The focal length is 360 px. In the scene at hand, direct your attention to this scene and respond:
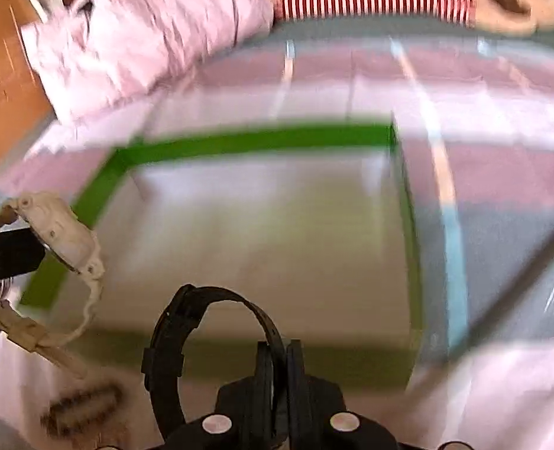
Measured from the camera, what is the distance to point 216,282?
0.294m

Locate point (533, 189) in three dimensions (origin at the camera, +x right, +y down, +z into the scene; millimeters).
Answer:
(261, -43, 305)

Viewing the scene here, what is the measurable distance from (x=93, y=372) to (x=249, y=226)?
189mm

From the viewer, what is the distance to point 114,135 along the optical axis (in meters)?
0.548

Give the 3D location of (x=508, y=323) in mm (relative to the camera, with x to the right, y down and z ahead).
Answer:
(157, 63, 203)

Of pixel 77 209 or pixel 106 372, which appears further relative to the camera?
pixel 77 209

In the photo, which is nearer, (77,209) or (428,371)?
(428,371)

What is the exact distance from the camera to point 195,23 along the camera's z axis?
0.668m

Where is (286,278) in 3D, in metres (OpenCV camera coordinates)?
(0.007, 0.042, 0.284)

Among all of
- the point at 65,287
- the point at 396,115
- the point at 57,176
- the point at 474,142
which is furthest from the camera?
the point at 57,176

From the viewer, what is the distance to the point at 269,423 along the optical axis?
0.077m

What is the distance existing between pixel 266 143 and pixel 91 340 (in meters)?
0.223

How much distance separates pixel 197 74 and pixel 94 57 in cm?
22.3

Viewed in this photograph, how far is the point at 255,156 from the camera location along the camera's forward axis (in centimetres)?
34.2

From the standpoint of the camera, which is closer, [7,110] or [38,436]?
[38,436]

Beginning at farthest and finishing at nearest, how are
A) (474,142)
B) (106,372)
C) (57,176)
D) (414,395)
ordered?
(57,176)
(474,142)
(106,372)
(414,395)

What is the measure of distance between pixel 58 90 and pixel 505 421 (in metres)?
0.821

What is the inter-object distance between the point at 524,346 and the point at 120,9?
80.2 centimetres

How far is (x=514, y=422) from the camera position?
0.551ft

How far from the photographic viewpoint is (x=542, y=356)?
193mm

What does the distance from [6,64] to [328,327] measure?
797mm

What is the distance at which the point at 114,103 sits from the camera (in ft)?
2.082

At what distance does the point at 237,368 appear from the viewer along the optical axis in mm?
213
